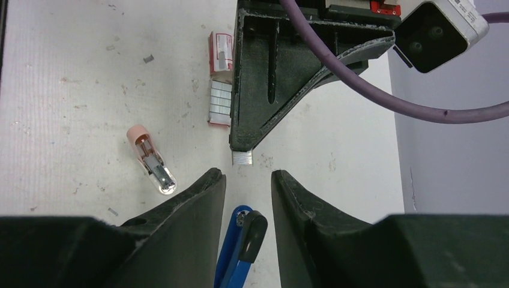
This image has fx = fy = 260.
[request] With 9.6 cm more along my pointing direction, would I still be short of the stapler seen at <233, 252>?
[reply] Nope
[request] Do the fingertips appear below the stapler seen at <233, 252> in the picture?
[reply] Nope.
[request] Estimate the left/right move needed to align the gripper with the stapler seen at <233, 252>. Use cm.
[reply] Probably 2.5 cm to the left.
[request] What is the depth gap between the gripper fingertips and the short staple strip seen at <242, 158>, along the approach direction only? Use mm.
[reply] 13 mm in the pointing direction.
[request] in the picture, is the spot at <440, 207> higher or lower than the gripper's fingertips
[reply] In the picture, the spot at <440, 207> appears lower than the gripper's fingertips.
